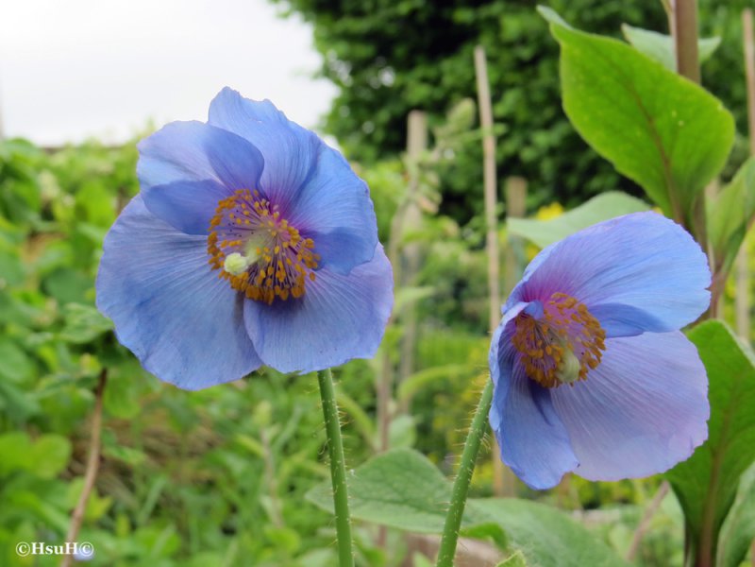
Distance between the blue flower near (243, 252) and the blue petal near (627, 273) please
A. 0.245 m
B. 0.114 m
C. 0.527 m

B

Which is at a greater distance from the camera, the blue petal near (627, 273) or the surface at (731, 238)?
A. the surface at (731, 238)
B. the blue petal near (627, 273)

A

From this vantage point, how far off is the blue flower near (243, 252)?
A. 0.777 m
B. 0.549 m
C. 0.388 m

C

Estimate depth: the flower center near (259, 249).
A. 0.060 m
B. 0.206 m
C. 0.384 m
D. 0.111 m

C

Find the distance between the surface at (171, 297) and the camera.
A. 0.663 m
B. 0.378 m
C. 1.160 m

B

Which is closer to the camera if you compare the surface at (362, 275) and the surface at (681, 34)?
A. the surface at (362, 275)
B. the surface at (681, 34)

A

